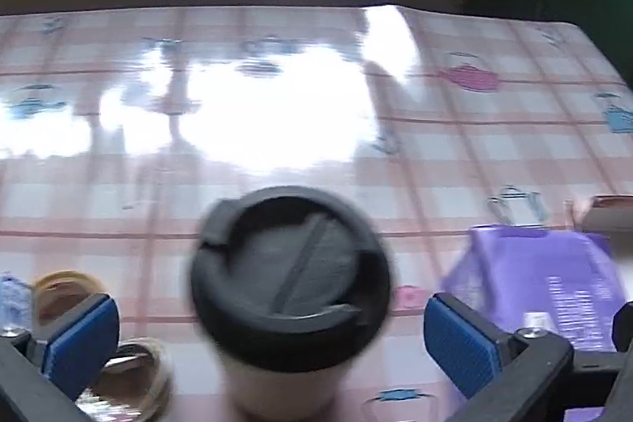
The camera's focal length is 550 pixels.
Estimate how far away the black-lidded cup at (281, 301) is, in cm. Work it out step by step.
Actual size ≈ 7.9 cm
Opposite edges: (205, 335), (387, 256)
Size in the image = sqrt((387 - 205)^2 + (335 - 256)^2) = 198 px
Depth = focal length * actual size / size in the image = 550 * 7.9 / 198 = 21.9 cm
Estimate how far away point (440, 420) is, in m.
0.282
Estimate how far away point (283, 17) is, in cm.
58.1
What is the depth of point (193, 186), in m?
0.402
